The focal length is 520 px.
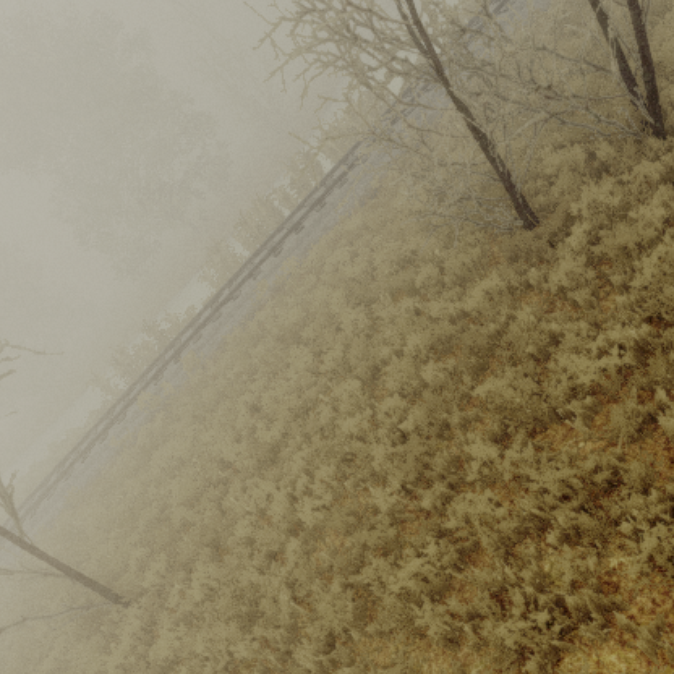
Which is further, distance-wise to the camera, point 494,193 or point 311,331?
point 311,331

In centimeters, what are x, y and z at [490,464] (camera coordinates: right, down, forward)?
(165, 142, 575)

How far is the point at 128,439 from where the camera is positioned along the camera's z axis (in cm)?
1600

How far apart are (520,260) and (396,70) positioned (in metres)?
3.29

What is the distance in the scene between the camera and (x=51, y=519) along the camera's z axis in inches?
635

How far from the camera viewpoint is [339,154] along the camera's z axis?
22006 mm

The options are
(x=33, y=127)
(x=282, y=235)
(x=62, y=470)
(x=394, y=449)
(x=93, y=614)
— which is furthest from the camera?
(x=33, y=127)

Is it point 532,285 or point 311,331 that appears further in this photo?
point 311,331

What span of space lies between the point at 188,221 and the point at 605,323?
3367 centimetres

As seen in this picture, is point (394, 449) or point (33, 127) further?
point (33, 127)

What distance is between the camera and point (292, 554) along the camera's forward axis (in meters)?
6.87

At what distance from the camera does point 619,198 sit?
7.38 meters

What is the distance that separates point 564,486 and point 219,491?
6639 mm

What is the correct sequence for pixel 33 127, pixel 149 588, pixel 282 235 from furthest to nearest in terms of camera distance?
pixel 33 127, pixel 282 235, pixel 149 588

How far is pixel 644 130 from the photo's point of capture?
8.60 metres

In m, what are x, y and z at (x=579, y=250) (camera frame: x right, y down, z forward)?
(3.14, -1.09, 7.33)

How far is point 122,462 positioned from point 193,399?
3.67 meters

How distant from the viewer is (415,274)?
1025cm

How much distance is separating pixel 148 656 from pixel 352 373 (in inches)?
234

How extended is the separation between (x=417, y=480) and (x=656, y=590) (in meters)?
2.92

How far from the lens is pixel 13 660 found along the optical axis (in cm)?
1046

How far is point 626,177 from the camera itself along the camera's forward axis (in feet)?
25.3
